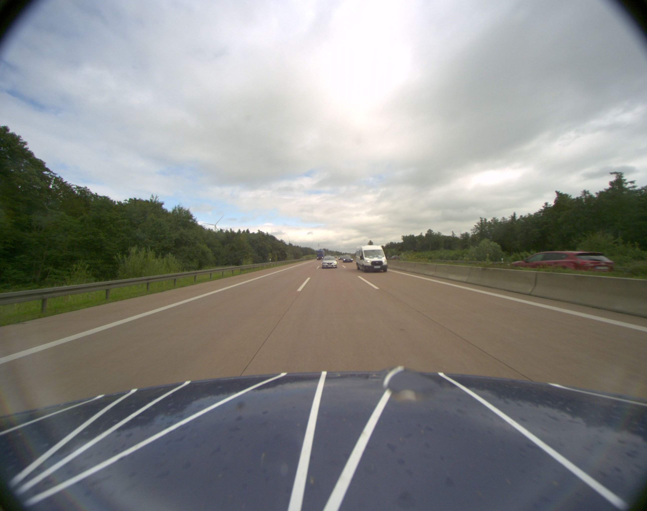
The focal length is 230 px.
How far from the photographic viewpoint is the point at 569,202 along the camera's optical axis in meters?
77.0

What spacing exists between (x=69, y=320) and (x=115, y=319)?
1.46 m

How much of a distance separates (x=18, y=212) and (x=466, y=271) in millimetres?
64318

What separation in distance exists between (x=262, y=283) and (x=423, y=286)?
31.0 feet

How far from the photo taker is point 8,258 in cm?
3681

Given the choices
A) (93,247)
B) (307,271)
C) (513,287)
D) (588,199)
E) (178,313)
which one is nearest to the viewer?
(178,313)

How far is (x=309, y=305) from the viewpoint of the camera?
7.66 m

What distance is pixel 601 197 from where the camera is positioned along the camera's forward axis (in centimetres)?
6774

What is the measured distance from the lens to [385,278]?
48.4ft

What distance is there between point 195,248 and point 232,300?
50376 mm

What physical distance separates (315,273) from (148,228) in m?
33.5

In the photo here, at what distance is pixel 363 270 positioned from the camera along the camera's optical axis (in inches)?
878

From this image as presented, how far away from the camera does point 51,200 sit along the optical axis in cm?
4260

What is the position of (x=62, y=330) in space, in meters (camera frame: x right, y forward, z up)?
(-6.51, 5.63, -1.80)

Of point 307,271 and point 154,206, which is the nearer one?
point 307,271

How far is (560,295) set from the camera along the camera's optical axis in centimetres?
672

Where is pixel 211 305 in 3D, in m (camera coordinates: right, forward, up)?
(-4.04, 8.11, -1.70)

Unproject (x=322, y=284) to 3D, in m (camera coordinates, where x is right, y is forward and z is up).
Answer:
(-0.13, 12.73, -1.50)

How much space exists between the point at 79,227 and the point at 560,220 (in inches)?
5021

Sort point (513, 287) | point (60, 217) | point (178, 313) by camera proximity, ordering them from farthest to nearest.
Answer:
point (60, 217) > point (513, 287) > point (178, 313)

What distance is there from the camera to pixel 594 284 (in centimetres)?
592

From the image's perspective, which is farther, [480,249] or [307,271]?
[480,249]

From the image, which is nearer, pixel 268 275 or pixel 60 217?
pixel 268 275
